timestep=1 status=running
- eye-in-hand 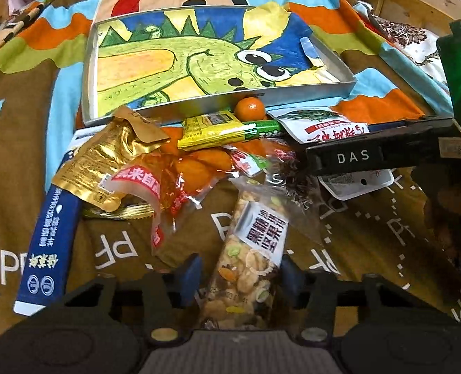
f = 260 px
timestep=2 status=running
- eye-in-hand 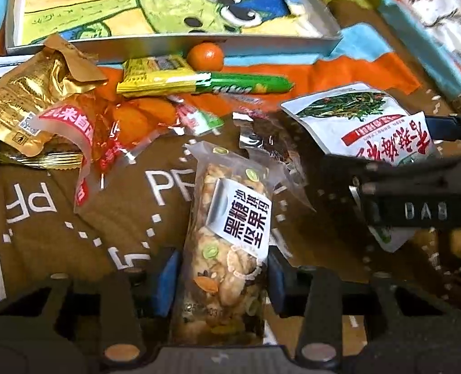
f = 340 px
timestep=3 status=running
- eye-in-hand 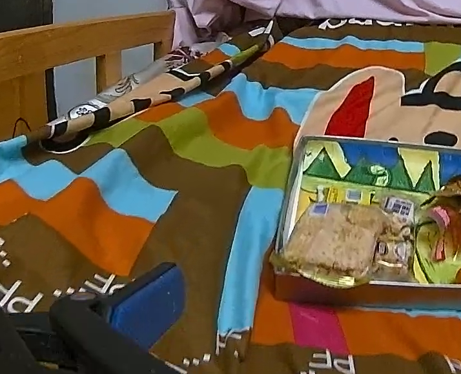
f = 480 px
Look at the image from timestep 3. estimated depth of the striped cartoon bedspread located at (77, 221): 35.6 cm
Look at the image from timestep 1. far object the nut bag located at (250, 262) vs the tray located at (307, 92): the tray
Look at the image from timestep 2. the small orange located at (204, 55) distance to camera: 27.7 cm
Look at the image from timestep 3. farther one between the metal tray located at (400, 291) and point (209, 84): point (209, 84)
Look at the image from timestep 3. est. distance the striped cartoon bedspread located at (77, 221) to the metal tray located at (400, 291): 26.8 cm
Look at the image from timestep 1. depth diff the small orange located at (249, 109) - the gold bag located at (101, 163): 8.8 cm
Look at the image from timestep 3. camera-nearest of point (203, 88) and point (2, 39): point (2, 39)
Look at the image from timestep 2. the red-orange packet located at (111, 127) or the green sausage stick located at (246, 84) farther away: the green sausage stick
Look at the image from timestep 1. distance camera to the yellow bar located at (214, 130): 19.1 cm
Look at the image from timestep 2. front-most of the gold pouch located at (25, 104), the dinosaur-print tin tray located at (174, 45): the gold pouch
